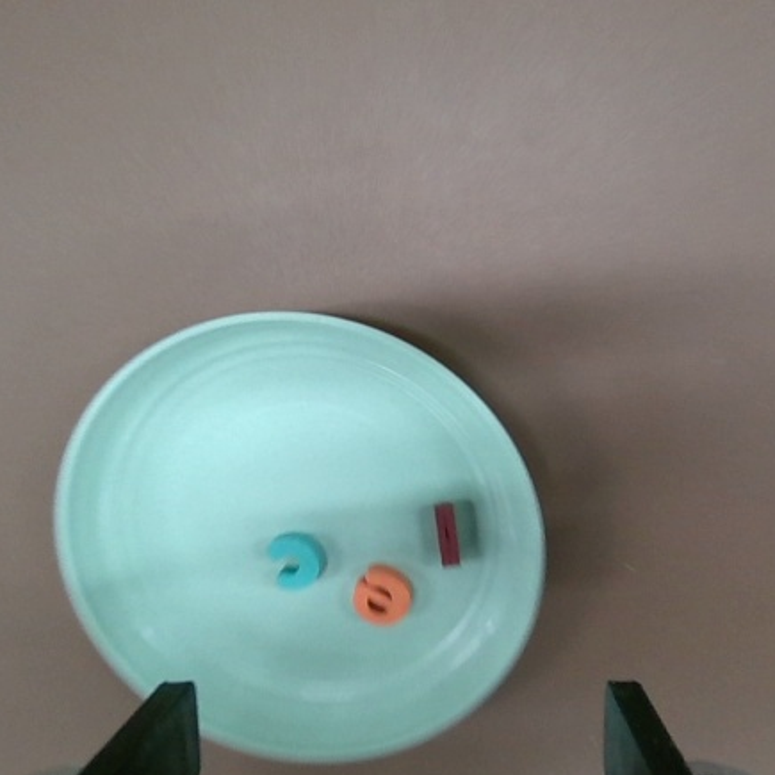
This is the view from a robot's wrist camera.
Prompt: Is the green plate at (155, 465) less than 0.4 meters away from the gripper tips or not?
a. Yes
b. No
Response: a

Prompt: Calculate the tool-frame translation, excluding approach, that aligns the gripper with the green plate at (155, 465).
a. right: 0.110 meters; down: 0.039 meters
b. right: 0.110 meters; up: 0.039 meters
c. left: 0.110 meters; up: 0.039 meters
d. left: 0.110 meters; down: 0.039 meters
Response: c

